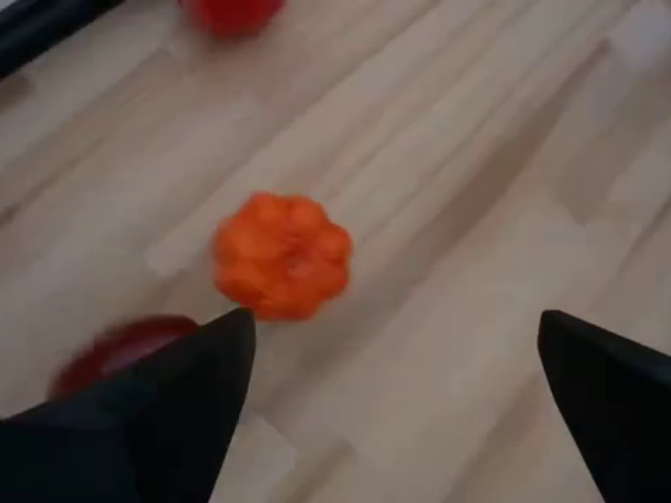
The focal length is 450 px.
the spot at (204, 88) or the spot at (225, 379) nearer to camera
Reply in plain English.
the spot at (225, 379)
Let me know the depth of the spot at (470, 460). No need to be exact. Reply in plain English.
It's roughly 0.31 m from the lens.
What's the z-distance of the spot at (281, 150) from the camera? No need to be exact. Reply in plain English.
It's roughly 0.31 m from the lens.
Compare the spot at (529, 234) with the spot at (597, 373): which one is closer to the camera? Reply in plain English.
The spot at (597, 373) is closest.
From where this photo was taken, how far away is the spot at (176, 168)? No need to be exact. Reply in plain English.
The camera is 0.30 m from the spot at (176, 168).
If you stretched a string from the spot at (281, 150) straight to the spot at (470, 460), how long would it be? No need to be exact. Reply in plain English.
Somewhere around 0.25 m.
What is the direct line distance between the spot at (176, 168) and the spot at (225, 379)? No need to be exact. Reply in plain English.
approx 0.24 m
